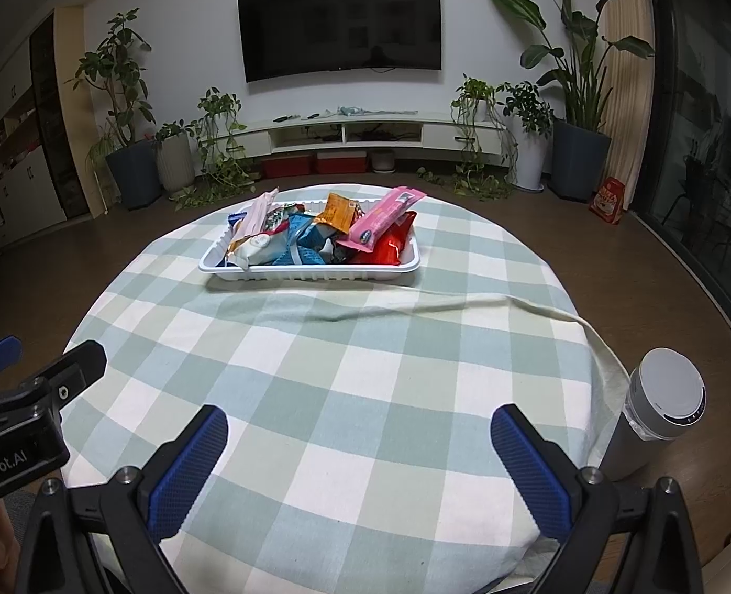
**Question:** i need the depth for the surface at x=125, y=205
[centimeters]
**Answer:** 195.2

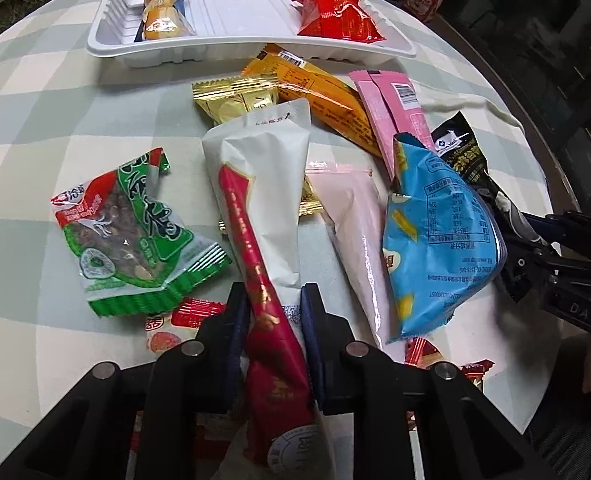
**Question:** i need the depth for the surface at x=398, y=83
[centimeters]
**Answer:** 17.4

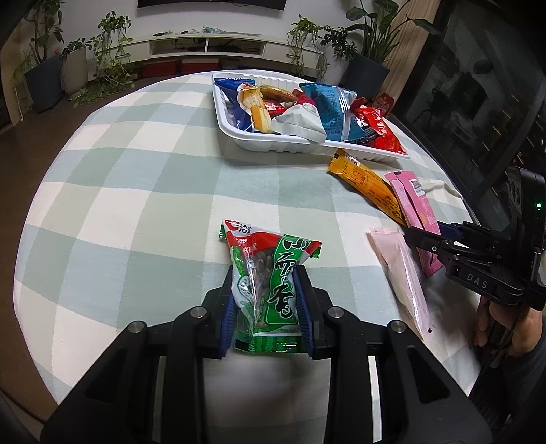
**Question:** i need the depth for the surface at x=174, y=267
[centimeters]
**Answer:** 11.7

